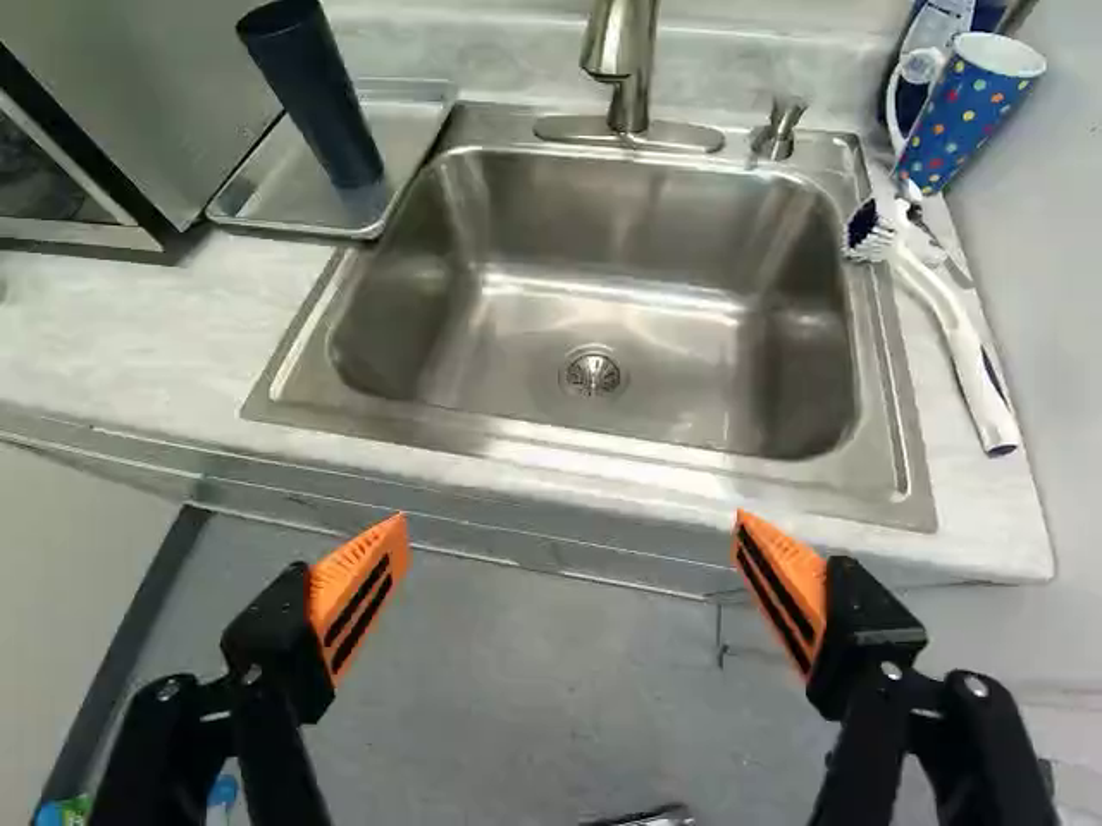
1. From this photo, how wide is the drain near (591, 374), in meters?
0.099 meters
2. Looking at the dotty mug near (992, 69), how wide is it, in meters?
0.080 meters
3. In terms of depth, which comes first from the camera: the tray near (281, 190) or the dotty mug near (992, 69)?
The dotty mug
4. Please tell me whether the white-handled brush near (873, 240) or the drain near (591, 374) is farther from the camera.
The drain
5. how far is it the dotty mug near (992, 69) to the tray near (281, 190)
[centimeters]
80.2 centimeters
